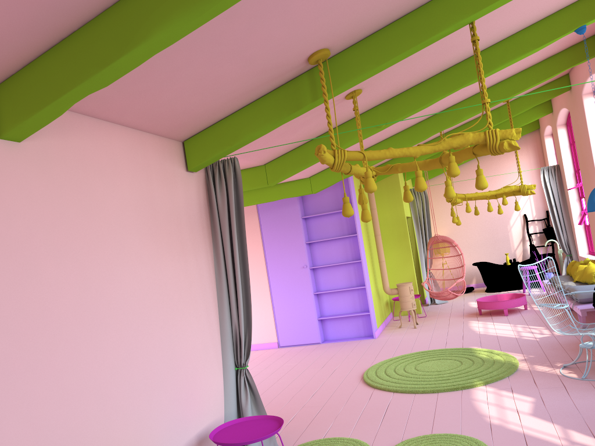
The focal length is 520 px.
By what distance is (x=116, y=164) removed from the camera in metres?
3.79

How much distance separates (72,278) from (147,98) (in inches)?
53.9

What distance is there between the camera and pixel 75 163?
11.1ft

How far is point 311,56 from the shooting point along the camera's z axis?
13.4ft

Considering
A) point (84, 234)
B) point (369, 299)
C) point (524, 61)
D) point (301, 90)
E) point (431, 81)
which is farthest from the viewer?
point (369, 299)

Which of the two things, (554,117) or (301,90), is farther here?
(554,117)

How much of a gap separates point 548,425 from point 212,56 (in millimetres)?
3991

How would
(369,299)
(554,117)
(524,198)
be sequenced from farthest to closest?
(524,198) > (554,117) > (369,299)

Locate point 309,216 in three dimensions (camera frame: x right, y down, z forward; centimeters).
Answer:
(22, -22, 946)

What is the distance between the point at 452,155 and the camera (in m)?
4.15

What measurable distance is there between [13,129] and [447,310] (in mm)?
9580

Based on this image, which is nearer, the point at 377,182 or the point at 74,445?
the point at 74,445

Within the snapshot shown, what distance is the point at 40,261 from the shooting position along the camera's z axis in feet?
9.76

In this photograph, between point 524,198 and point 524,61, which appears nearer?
point 524,61

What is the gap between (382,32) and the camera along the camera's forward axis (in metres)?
4.17

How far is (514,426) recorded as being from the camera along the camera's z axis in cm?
442

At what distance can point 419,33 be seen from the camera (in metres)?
4.07

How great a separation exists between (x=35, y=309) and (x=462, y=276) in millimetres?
8882

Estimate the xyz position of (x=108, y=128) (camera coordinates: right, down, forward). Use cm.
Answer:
(-138, -73, 377)

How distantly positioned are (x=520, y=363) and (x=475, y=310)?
4.25 m

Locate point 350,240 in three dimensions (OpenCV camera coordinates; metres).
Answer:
(0.97, 0.21, 9.45)

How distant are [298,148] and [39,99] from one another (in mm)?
4040

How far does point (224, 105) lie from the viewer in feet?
14.3
